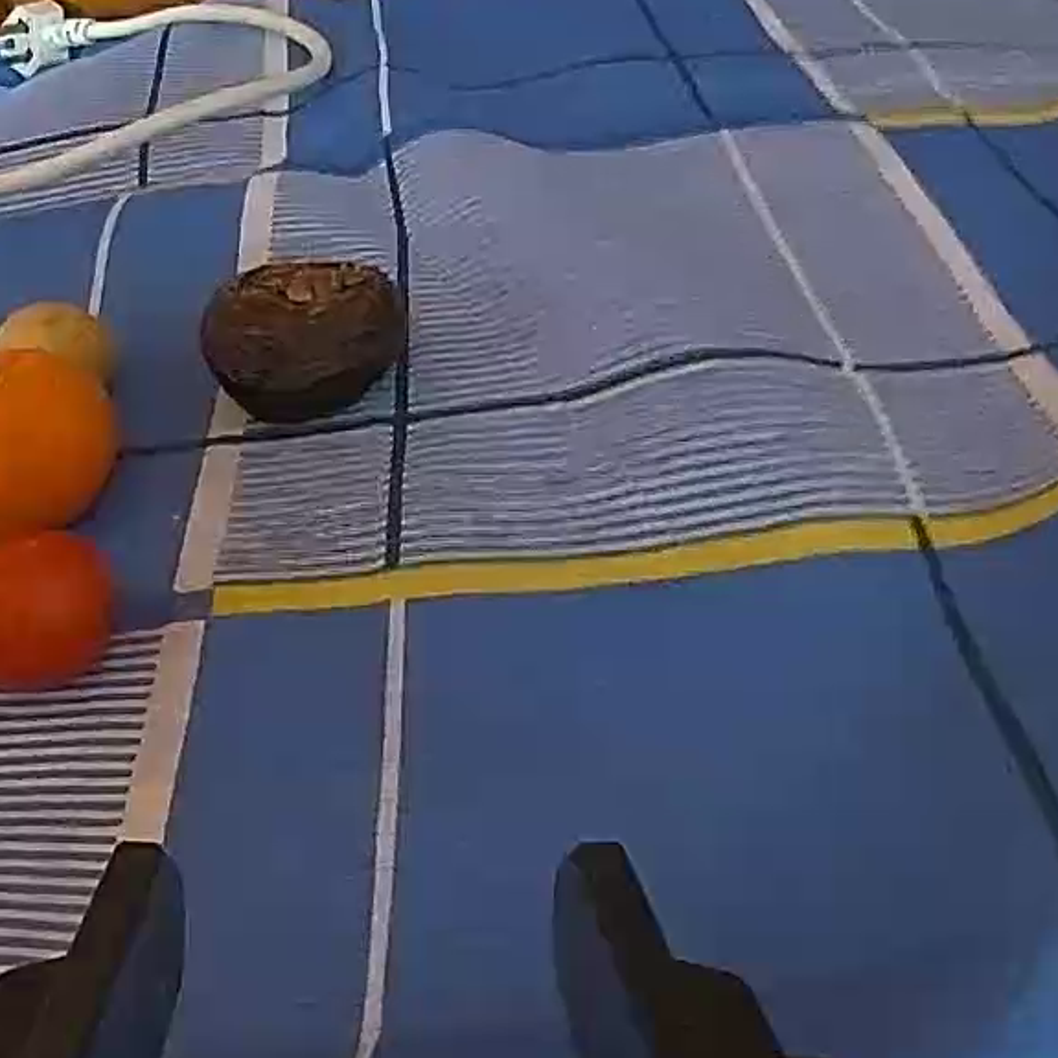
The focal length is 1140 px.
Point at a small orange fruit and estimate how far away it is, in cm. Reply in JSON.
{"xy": [17, 435], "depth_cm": 21.0}
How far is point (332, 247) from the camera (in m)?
0.28
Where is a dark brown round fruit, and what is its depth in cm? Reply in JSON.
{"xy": [302, 335], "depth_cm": 22.5}
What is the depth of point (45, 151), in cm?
33.7
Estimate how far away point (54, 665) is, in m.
0.19
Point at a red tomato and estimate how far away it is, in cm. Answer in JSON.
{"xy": [26, 608], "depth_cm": 18.5}
